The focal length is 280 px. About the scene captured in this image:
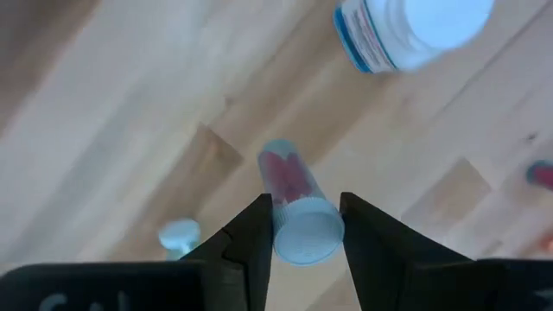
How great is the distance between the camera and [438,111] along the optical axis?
0.21 metres

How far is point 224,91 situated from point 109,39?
3.03 inches

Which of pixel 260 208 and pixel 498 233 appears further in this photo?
pixel 498 233

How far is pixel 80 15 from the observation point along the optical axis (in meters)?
0.17

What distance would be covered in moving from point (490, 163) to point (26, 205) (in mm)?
356

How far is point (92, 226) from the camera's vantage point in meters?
0.21

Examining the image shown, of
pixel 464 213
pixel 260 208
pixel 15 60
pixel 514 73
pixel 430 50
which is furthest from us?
pixel 464 213

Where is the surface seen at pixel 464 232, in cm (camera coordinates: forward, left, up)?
(24.5, -16.3, -6.6)

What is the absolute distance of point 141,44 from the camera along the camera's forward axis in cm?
17.7

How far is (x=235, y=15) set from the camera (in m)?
0.18

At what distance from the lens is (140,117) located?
18.9 centimetres

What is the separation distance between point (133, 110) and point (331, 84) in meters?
0.14

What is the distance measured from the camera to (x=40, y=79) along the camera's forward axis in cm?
17.6

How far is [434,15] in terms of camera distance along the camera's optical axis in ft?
0.36

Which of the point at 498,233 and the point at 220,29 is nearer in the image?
the point at 220,29

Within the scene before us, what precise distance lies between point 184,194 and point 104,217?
2.40 inches

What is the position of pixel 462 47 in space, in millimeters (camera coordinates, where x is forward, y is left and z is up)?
(200, -133, 80)

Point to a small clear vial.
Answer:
(294, 215)
